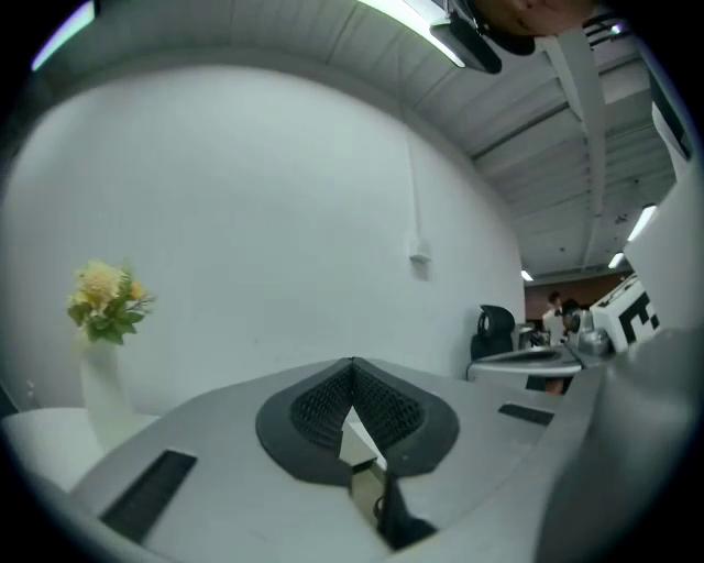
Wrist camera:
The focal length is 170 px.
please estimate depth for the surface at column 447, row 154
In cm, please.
93.9 cm
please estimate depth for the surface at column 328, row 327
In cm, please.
44.6 cm
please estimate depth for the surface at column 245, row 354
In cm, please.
34.9 cm
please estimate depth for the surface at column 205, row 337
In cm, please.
31.2 cm
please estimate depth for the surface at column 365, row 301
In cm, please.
50.4 cm
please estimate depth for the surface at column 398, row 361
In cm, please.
52.9 cm
